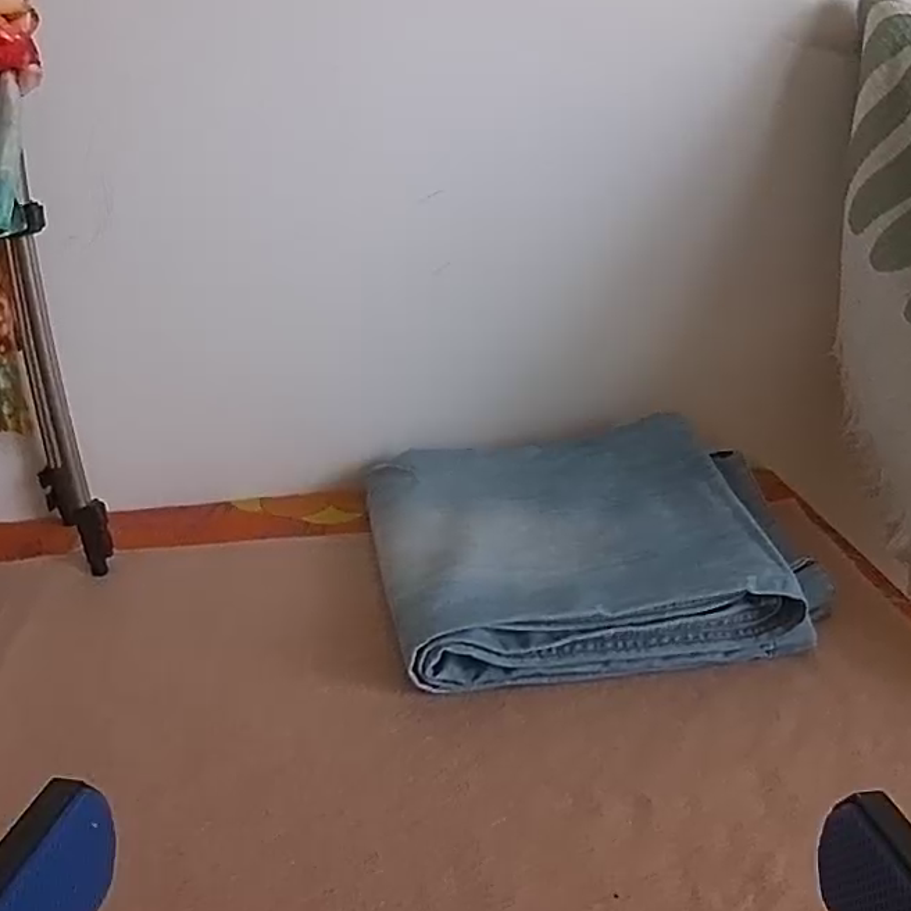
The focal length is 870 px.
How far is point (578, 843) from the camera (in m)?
0.358
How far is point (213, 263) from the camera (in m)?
0.581
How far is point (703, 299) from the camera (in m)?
0.644
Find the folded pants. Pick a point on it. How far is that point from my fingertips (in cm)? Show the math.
Where the fingertips would meet: pixel (459, 768), depth ≈ 12.9 cm
Folded pants: pixel (578, 550), depth ≈ 51.5 cm
Ahead = object depth − fingertip depth = 51.5 − 12.9 = 38.6 cm
Right of the fingertips ≈ 7.4 cm
Down from the fingertips ≈ -2.4 cm
Straight-line distance = √(ahead² + right² + down²) = √(38.6² + 7.4² + (-2.4)²) = 39.4 cm
